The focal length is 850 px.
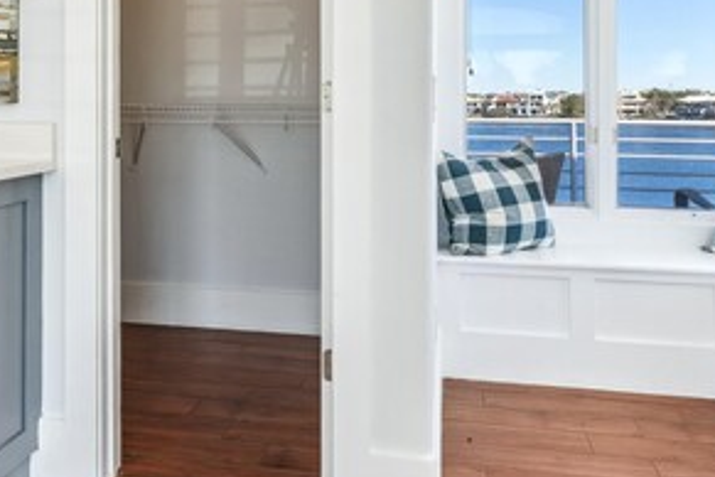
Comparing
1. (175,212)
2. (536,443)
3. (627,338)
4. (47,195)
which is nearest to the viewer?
(47,195)

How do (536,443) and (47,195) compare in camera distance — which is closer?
(47,195)

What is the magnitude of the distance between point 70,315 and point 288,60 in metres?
1.83

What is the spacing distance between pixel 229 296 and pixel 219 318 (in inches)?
4.4

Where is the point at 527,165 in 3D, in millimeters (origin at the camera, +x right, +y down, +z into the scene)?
(665, -300, 3534)

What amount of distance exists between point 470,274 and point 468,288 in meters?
0.06

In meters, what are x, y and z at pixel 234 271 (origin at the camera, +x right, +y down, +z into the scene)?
(-0.57, 0.15, 3.95)

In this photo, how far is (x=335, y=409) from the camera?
221 cm

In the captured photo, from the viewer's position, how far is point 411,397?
85.8 inches

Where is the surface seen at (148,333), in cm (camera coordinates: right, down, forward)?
(-95, 43, 386)

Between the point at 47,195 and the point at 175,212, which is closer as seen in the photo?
the point at 47,195

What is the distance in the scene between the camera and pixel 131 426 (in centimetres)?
277

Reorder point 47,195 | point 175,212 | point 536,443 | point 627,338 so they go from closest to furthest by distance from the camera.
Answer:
point 47,195, point 536,443, point 627,338, point 175,212

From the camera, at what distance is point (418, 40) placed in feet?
6.74

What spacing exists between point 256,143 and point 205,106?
0.95ft

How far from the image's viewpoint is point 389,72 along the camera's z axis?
6.84 feet

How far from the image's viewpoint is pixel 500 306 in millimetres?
3351

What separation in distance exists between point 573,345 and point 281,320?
1.28 m

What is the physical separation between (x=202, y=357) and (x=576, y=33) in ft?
6.82

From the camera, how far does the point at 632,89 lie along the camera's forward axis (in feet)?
12.2

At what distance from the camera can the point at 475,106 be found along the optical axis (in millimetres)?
3800

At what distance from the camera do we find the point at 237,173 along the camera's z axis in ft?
12.7

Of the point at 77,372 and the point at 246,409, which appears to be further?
the point at 246,409
